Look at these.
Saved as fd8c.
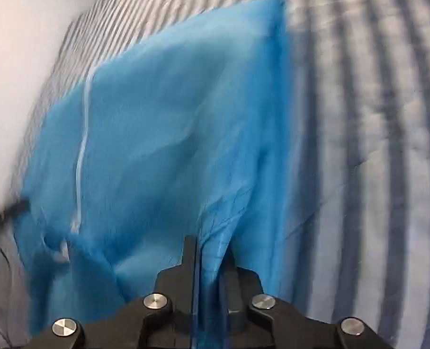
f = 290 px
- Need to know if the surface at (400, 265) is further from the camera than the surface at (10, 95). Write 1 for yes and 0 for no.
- 0
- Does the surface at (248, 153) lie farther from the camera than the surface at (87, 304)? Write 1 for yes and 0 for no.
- 0
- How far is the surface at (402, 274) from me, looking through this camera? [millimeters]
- about 100 mm
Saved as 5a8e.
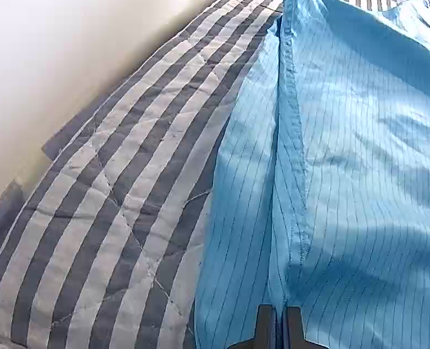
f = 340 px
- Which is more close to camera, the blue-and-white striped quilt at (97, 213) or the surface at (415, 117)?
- the blue-and-white striped quilt at (97, 213)
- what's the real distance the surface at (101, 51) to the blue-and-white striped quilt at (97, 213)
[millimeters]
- about 170 mm
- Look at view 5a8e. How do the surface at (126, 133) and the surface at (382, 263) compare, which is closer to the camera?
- the surface at (382, 263)
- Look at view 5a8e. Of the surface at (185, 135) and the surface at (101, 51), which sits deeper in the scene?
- the surface at (101, 51)
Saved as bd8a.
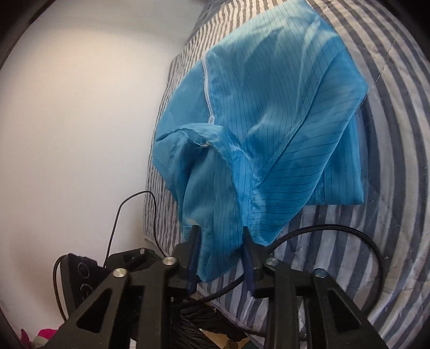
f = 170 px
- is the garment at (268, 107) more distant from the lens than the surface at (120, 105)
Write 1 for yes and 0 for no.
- 0
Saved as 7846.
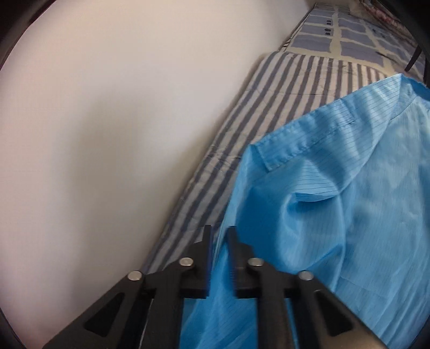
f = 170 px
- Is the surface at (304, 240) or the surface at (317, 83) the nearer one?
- the surface at (304, 240)
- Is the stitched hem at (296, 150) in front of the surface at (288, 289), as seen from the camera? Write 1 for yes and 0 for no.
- 0
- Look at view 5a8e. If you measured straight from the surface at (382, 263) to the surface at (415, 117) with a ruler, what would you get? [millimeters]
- about 147 mm
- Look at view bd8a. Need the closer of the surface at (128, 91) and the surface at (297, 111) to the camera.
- the surface at (297, 111)
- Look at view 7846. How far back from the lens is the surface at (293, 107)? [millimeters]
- about 206 mm
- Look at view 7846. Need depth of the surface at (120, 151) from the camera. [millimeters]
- about 159 mm
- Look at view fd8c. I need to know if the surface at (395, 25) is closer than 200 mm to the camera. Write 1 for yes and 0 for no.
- 1
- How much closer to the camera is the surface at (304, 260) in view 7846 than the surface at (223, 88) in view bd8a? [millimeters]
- 32 mm
